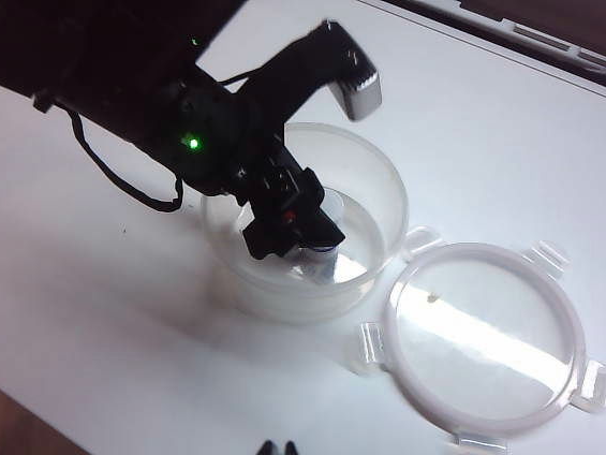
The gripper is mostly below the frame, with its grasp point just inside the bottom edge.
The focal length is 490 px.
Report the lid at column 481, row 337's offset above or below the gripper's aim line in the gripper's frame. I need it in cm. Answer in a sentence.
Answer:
Move the gripper 17.9 centimetres down.
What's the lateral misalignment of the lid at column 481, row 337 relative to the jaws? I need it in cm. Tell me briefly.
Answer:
From here, 13.2 centimetres to the right.
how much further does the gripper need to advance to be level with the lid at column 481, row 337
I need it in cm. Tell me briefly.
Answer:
Still 24.1 centimetres.
